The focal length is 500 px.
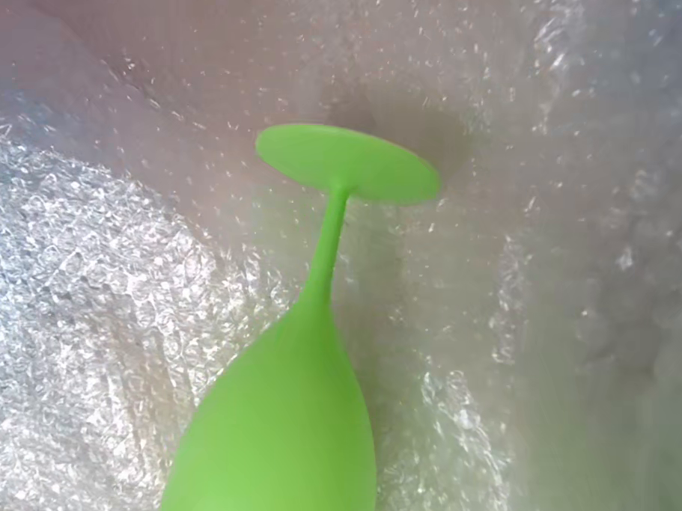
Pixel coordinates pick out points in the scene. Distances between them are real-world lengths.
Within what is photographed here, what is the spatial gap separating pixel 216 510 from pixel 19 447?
0.426 ft

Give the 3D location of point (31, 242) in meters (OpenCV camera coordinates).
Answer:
(-0.136, -0.006, 0.207)

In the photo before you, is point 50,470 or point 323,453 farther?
point 50,470

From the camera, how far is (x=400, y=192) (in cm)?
20.1

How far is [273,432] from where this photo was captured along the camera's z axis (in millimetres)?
169

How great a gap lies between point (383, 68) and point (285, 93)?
49mm

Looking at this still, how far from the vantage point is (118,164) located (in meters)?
0.213

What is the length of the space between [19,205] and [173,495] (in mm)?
132

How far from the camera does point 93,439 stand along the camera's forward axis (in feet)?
0.734

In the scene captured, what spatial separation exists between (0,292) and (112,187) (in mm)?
68

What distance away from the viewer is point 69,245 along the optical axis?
210mm

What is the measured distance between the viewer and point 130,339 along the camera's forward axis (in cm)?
22.1

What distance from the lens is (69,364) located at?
0.218 meters

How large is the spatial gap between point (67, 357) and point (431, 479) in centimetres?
17.0

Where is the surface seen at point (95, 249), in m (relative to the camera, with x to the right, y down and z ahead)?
(-0.109, -0.003, 0.212)

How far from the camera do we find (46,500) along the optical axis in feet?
0.746

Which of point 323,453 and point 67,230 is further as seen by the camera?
point 67,230

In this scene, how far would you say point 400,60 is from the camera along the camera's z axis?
248mm

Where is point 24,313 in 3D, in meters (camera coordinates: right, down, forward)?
(-0.144, 0.024, 0.211)

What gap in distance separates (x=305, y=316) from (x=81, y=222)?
10.7 centimetres
